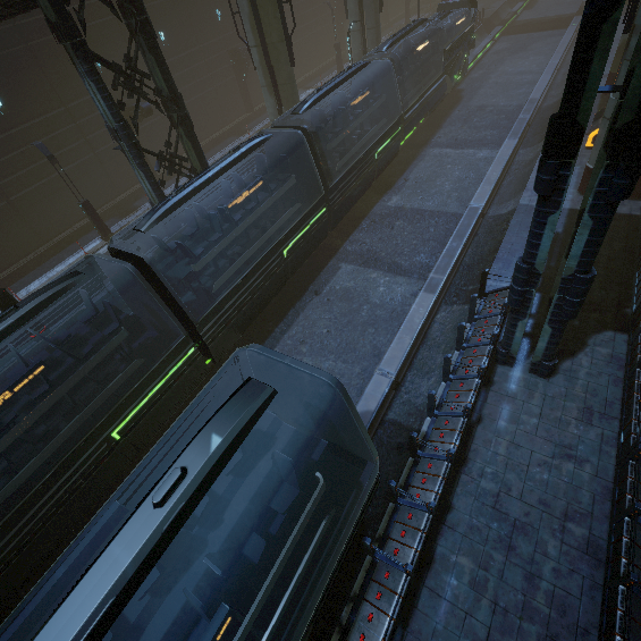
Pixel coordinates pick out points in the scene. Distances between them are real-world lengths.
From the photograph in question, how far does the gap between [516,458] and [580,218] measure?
6.11m

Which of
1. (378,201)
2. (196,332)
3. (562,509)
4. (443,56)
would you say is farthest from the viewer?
(443,56)

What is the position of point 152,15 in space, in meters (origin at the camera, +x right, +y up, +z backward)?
(-11.44, 20.77, -23.38)

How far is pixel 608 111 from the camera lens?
12873mm

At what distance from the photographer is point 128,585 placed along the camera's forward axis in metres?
3.97

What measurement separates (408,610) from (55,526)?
8657mm

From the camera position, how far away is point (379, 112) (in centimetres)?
1980

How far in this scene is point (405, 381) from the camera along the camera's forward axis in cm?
1205

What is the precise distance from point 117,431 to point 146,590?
564 centimetres

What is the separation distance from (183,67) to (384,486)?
31071 millimetres

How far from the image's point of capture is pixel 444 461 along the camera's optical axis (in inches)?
336

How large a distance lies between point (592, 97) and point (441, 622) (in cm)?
943

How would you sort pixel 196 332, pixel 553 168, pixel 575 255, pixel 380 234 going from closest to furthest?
pixel 553 168
pixel 575 255
pixel 196 332
pixel 380 234

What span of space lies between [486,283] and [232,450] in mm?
9958

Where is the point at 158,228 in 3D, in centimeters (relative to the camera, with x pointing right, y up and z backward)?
(-944, 535, -2046)

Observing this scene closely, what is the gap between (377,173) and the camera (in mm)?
19236

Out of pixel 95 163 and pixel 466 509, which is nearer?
pixel 466 509

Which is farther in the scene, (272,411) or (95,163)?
(95,163)

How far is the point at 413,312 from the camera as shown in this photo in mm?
13086

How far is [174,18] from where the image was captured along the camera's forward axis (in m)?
24.8

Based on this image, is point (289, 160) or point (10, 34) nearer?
point (289, 160)

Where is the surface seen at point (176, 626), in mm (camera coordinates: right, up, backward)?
(-2072, -4367, -5283)

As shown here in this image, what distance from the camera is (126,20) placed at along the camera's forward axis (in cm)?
1179
